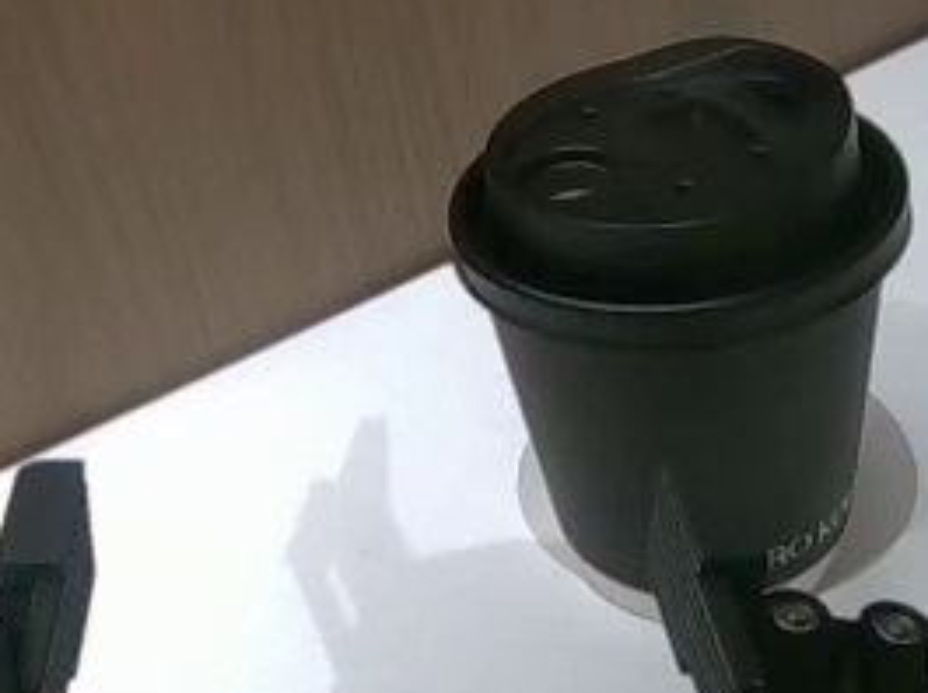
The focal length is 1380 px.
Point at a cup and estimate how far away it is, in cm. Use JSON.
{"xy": [681, 229], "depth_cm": 24.4}
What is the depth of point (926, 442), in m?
0.34
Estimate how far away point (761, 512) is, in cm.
27.6
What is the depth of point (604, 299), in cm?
25.1
